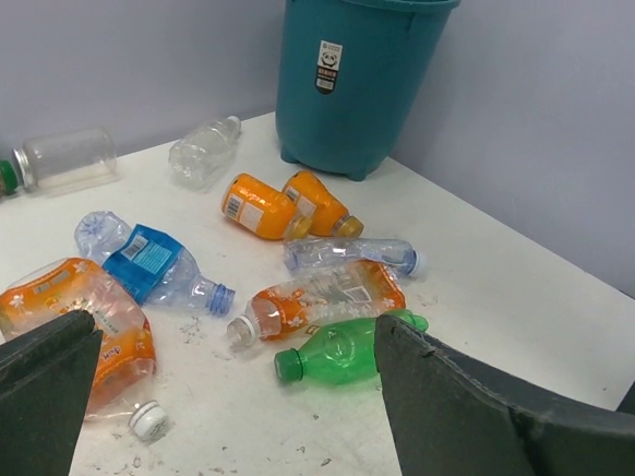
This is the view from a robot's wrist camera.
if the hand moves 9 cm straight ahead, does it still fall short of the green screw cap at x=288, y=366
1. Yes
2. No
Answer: 1
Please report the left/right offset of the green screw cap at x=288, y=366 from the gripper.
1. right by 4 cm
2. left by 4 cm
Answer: 1
